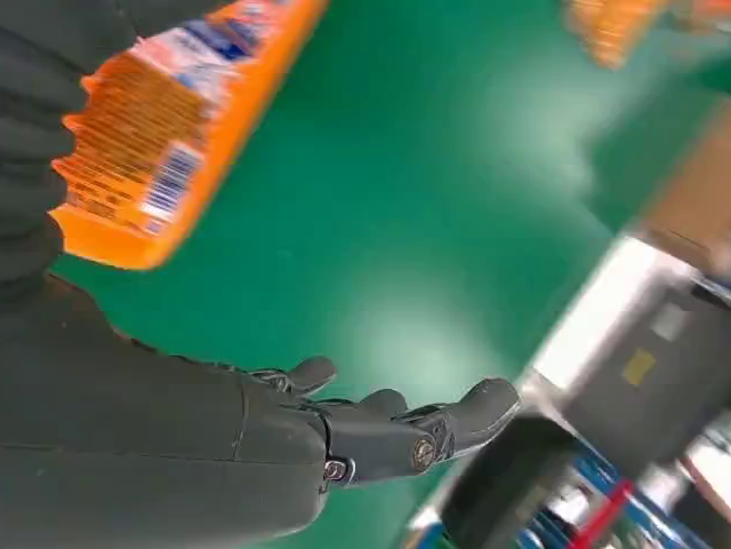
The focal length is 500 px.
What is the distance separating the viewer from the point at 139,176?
0.647 ft

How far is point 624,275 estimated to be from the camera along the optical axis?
2.431 ft

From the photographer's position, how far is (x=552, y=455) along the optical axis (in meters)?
0.822

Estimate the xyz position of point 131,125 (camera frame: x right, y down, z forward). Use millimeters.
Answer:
(-86, -55, 188)

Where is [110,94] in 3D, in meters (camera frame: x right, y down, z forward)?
(-0.090, -0.064, 0.181)

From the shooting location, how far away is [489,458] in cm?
84.3

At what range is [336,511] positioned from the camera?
604 mm

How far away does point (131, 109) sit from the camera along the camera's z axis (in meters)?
0.186

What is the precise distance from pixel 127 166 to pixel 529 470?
2.665 feet

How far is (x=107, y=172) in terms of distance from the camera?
0.191 metres

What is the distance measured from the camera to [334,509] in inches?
23.54

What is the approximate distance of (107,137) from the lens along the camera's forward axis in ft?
0.610

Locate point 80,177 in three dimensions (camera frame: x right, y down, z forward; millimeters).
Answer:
(-104, -35, 187)
